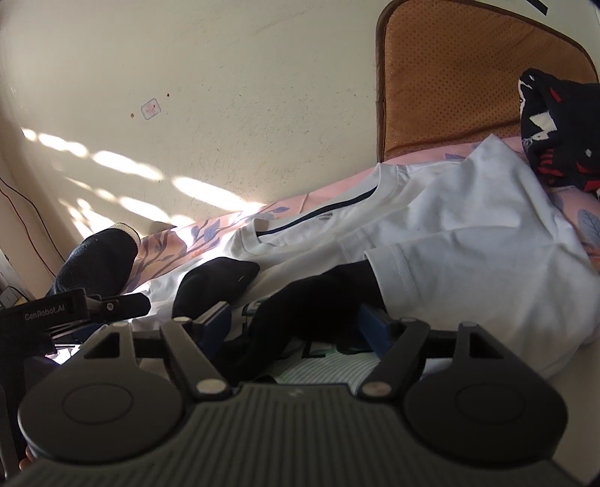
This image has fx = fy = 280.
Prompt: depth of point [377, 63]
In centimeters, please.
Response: 26.9 centimeters

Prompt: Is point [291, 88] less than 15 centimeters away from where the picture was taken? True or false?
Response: false

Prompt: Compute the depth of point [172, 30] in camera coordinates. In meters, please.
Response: 0.267 meters

